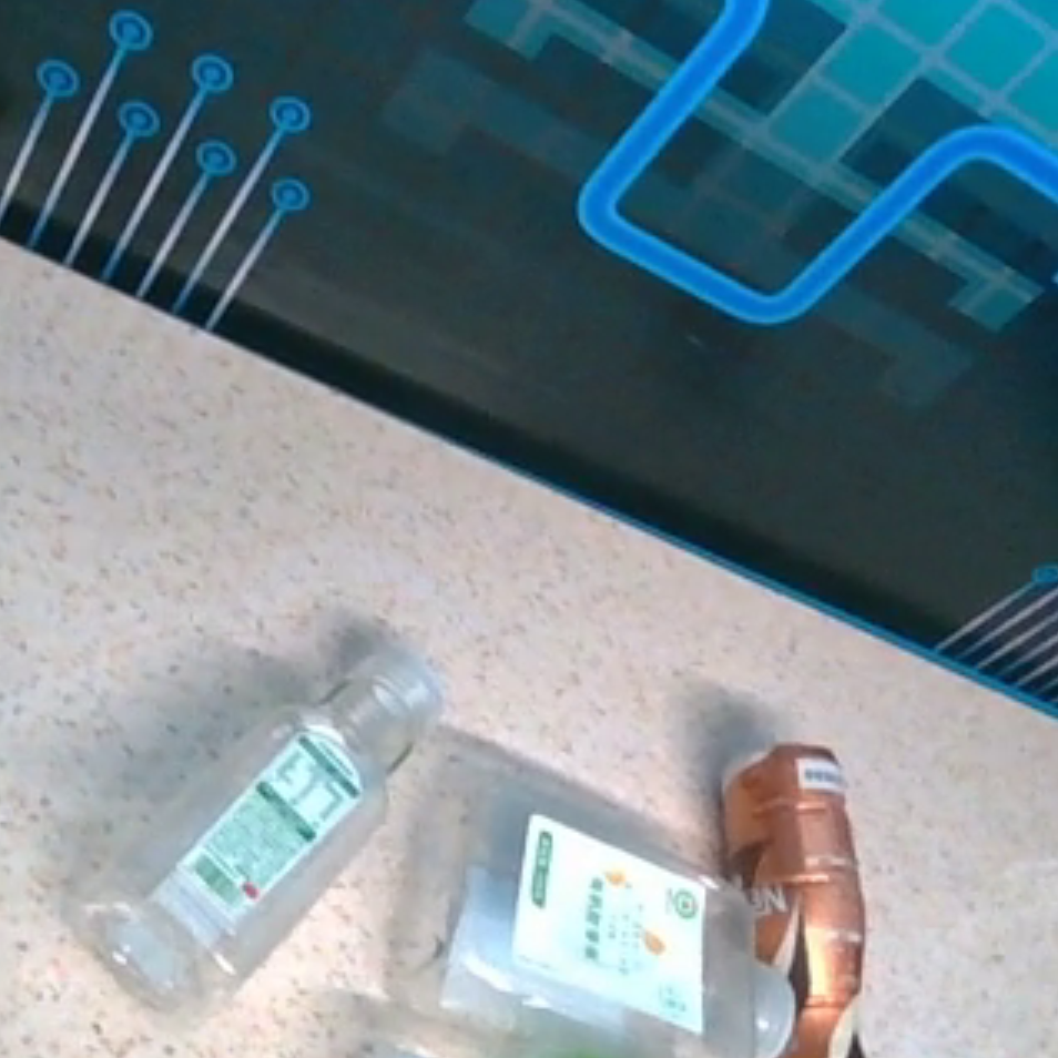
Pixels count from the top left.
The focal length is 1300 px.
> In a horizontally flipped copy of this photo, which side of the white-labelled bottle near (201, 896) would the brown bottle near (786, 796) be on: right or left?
Left
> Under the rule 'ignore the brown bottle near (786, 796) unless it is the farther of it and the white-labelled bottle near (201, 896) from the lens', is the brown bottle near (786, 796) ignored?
No
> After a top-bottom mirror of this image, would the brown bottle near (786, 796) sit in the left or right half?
Right
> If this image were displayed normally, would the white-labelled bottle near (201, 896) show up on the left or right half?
Left
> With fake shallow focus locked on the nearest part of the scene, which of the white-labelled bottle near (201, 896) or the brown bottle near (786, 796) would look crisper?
The white-labelled bottle
